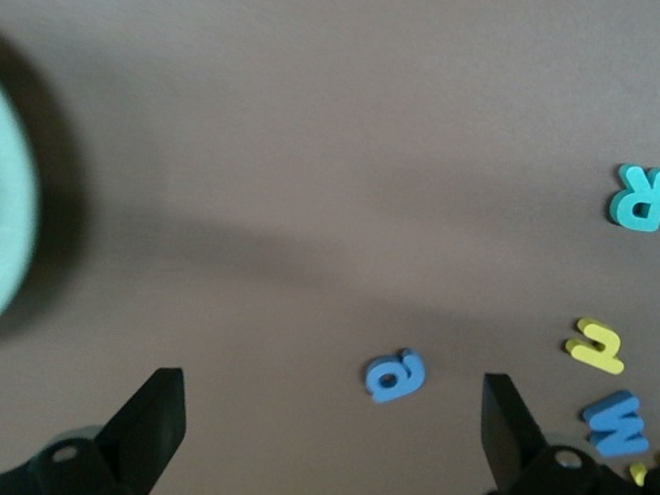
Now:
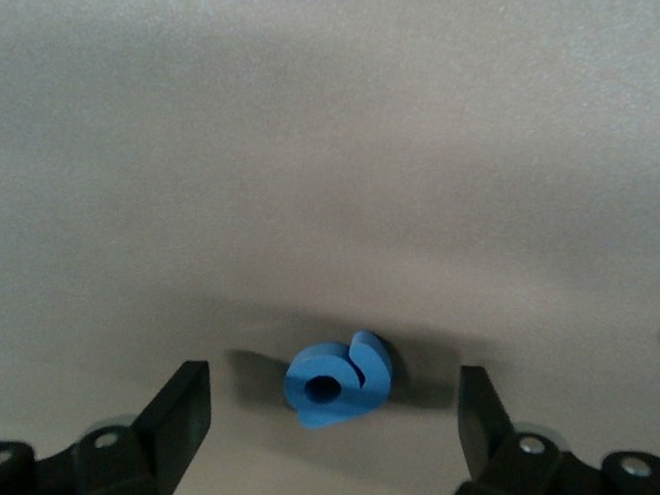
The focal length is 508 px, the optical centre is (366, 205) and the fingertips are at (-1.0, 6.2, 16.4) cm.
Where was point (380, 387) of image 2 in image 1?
[419, 377]
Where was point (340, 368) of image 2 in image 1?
[396, 369]
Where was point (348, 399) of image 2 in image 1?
[401, 385]
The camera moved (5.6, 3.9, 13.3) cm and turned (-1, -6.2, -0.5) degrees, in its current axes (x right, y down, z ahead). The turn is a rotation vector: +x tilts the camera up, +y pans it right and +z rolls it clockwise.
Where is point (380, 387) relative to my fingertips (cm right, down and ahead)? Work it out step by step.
In image 1: (419, 377)
Lens distortion: small
With the camera's turn undone = (419, 377) rotated by (1, 6.2, 0.5) degrees = (473, 371)
Disparity in x = 473 - 380 = 93 px
Pixels from centre = 473 - 366 = 107 px
Depth = (focal length * move right - pixels from centre * move ahead) / disparity = (508 * 5.6 - 107 * 13.3) / 93 = (2844.8 - 1423.1) / 93 = 1421.7 / 93 = 15.3 cm
Right of the camera = (x - centre x) * depth / focal length = (380 - 366) * 15.3 / 508 = 0.4 cm
Down from the camera = (y - centre y) * depth / focal length = (387 - 205) * 15.3 / 508 = 5.5 cm
Offset = (right, down, depth) - fingertips = (0.4, 5.5, 15.3) - (-1.0, 6.2, 16.4) = (1.4, -0.7, -1.1) cm
Would the fingertips close on that exact spot? yes
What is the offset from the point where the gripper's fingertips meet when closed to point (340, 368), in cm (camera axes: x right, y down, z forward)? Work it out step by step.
In image 1: (396, 369)
Lens distortion: small
With the camera's turn undone = (396, 369) rotated by (1, 6.2, 0.5) degrees = (450, 362)
Disparity in x = 450 - 340 = 110 px
Pixels from centre = 450 - 366 = 84 px
Depth = (focal length * move right - pixels from centre * move ahead) / disparity = (508 * 5.6 - 84 * 13.3) / 110 = (2844.8 - 1117.2) / 110 = 1727.6 / 110 = 15.7 cm
Right of the camera = (x - centre x) * depth / focal length = (340 - 366) * 15.7 / 508 = -0.8 cm
Down from the camera = (y - centre y) * depth / focal length = (368 - 205) * 15.7 / 508 = 5.0 cm
Offset = (right, down, depth) - fingertips = (-0.8, 5.0, 15.7) - (-1.0, 6.2, 16.4) = (0.2, -1.2, -0.7) cm
Would the fingertips close on that exact spot? maybe
